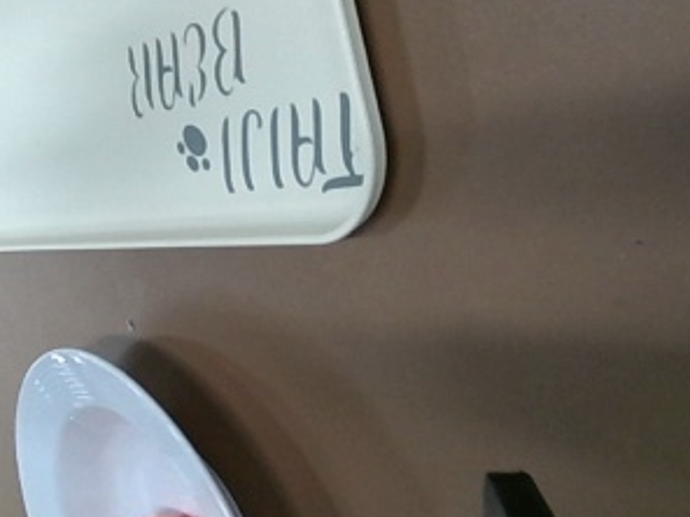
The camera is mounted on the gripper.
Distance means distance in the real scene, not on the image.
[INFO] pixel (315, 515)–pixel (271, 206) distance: 13 cm
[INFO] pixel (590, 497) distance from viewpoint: 27 cm
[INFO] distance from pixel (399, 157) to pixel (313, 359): 10 cm
